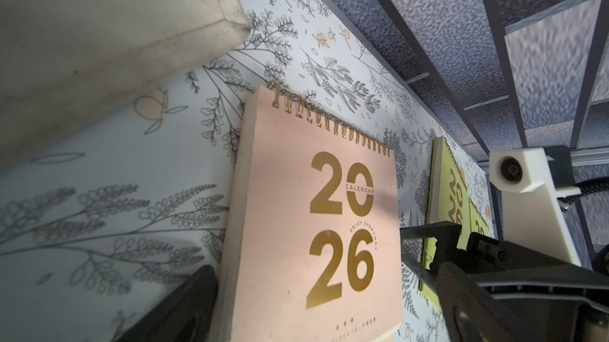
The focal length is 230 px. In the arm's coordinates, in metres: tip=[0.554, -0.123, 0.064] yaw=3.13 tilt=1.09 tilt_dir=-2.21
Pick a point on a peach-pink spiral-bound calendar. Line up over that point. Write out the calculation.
Peach-pink spiral-bound calendar: pixel (311, 290)
Going straight down, the gripper lands at: (290, 267)
Offset right in the picture ≈ 0.016 m
Offset up in the picture ≈ -0.012 m
Picture right, in the arm's axes = (cos(yaw), sin(yaw)) = (cos(3.13), sin(3.13)) = (-1.000, 0.012)
Picture up, in the arm's axes = (-sin(yaw), cos(yaw)) = (-0.012, -1.000)
Move = offset right · picture right + offset up · picture up = 0.016 · (-1.000, 0.012) + (-0.012) · (-0.012, -1.000) = (-0.016, 0.012) m
New position = tip + move = (0.554, -0.123) + (-0.016, 0.012) = (0.538, -0.111) m
Distance to move = √((-0.016)² + 0.012²) = 0.02000 m
Lined up to begin with (within 0.02 m)? 0.02000 ≥ 0.02, so no
